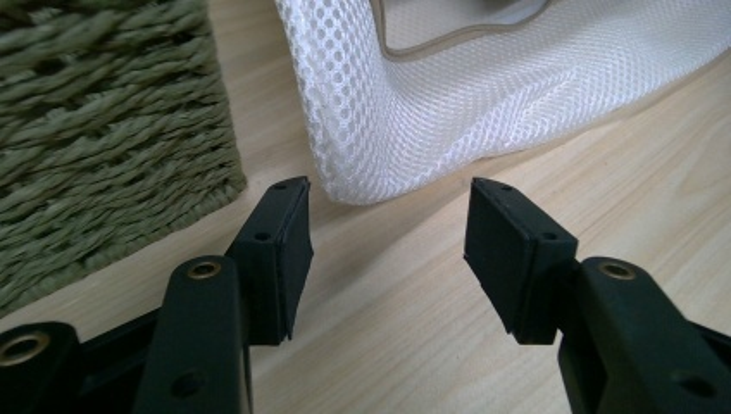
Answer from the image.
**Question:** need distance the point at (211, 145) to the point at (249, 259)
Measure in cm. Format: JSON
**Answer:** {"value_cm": 5.2}

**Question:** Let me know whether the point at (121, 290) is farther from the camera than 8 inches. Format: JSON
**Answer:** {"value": false}

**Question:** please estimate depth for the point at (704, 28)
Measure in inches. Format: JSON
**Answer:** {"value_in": 9.0}

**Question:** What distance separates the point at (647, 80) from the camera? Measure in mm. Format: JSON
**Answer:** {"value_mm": 194}

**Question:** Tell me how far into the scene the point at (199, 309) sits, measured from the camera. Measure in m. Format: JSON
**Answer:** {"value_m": 0.062}

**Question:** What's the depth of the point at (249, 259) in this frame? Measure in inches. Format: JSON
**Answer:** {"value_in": 3.0}

